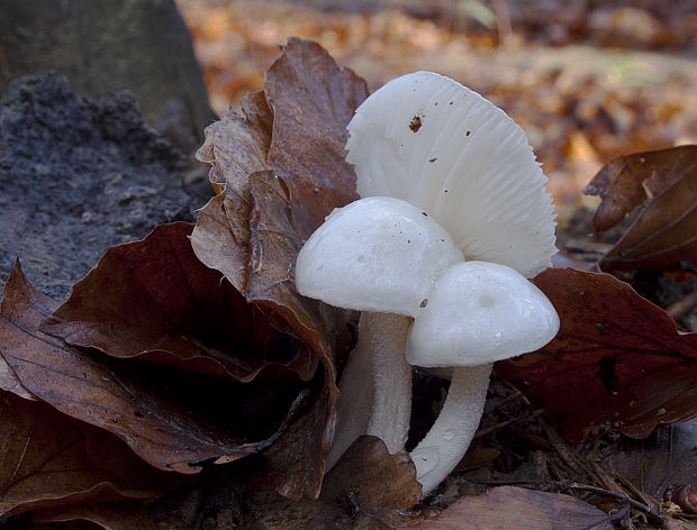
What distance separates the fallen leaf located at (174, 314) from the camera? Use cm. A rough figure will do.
18
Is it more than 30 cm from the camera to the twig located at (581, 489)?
No
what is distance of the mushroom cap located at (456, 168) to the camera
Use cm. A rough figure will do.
17
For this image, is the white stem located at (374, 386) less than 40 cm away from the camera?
Yes
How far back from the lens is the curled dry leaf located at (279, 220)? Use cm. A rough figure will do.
17
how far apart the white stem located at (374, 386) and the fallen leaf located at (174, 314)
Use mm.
39
